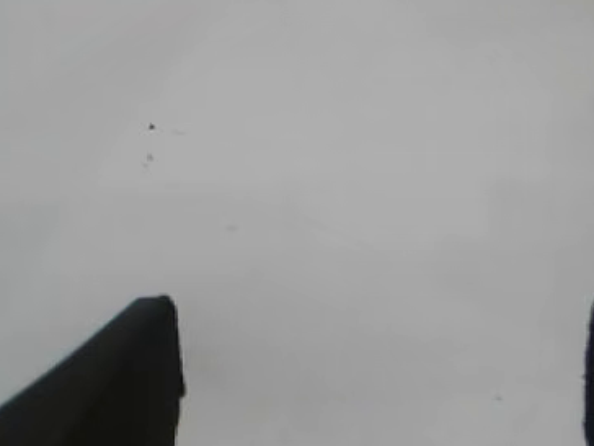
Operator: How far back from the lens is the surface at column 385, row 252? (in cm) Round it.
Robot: About 39 centimeters.
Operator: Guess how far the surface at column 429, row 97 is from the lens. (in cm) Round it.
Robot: About 44 centimeters.
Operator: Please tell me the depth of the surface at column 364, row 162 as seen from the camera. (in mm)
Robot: About 417 millimeters.
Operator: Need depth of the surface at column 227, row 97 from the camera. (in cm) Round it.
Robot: About 44 centimeters.
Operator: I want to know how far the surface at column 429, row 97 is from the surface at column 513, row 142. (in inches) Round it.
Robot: About 2 inches.
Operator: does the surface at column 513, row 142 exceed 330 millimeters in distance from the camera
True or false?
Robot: True.
